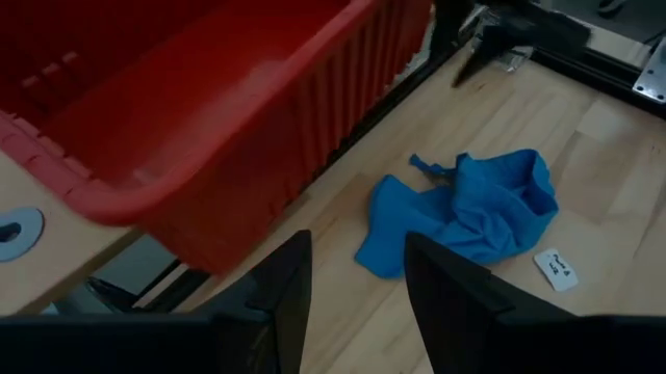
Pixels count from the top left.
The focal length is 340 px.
Query: Find the distance between the point at (522, 162) and the point at (465, 171). Answer in meters. Just the number.
Result: 0.111
Query: Determine the distance from the blue garment near (467, 208) to the point at (405, 305). Answer in meters. Just the number.
Result: 0.138
Query: How far off is the point at (347, 264) from the point at (325, 354) (meters)? Just the number.
Result: 0.108
